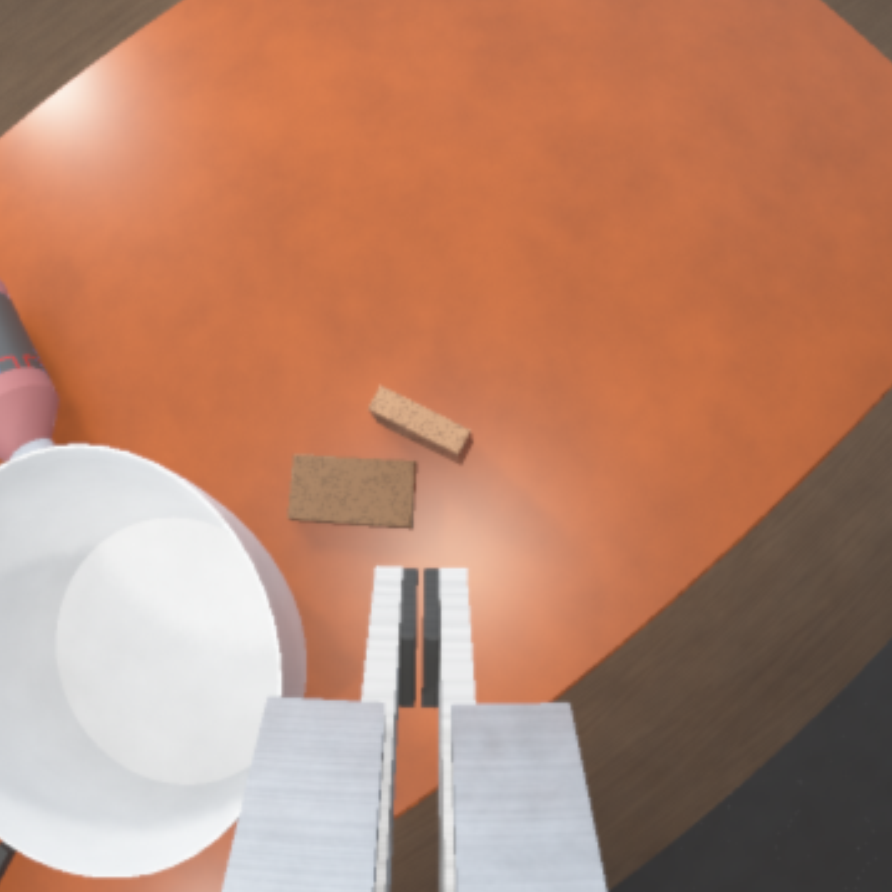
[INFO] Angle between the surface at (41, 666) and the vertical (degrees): 16 degrees
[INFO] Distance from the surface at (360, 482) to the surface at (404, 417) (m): 0.048 metres
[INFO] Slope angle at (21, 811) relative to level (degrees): 85 degrees
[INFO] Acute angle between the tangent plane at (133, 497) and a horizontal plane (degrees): 77 degrees
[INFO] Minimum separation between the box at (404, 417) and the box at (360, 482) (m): 0.010 metres
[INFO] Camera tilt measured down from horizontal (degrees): 79 degrees
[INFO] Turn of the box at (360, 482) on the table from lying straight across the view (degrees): 3 degrees
